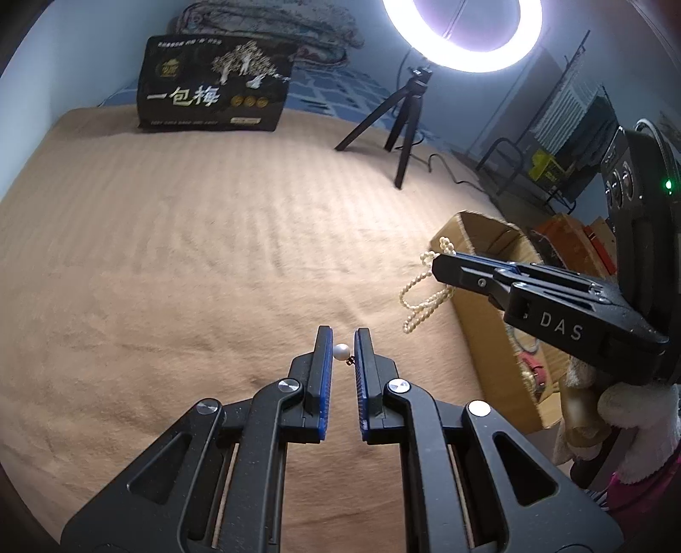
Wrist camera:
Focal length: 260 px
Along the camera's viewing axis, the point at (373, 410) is 7 centimeters out.
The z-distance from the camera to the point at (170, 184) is 24 centimeters.
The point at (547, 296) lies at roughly 8 centimeters from the camera.
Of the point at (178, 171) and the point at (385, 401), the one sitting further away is the point at (178, 171).
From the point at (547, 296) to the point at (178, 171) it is 35 centimeters.
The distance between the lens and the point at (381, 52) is 117 centimeters.
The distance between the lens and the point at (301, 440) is 6 centimeters.
